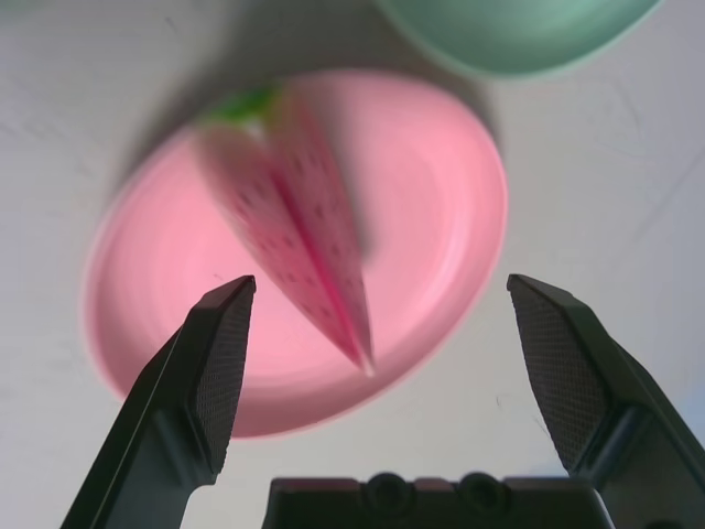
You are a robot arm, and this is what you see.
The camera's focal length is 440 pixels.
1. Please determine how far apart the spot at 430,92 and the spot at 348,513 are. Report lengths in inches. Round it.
6 inches
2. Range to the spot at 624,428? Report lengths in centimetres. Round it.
8 centimetres
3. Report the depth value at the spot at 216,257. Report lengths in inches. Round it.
7 inches
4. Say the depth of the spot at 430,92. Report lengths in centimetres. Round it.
16 centimetres
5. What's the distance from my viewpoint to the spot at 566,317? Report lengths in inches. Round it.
4 inches
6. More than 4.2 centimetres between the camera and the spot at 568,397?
yes
